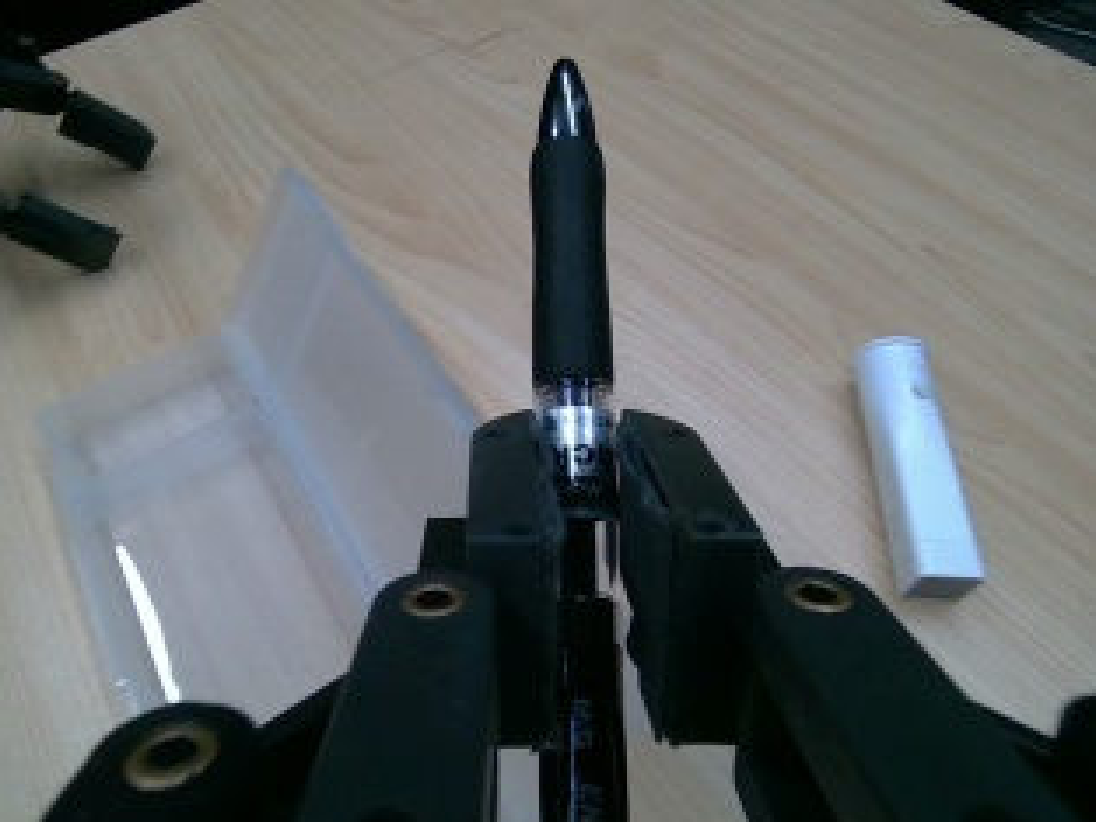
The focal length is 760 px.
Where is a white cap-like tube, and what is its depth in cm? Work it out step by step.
Position in the image: (926, 505)
Opposite edges: (881, 341), (945, 596)
Size in pixels = sqrt((945 - 881)^2 + (596 - 341)^2) = 263 px
Actual size ≈ 8.8 cm
Distance from the camera = focal length * actual size / size in pixels = 760 * 8.8 / 263 = 25.4 cm
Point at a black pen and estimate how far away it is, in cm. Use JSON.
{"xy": [583, 774], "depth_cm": 8.1}
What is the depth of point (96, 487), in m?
0.272
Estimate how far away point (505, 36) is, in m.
0.438
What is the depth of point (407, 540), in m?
0.255
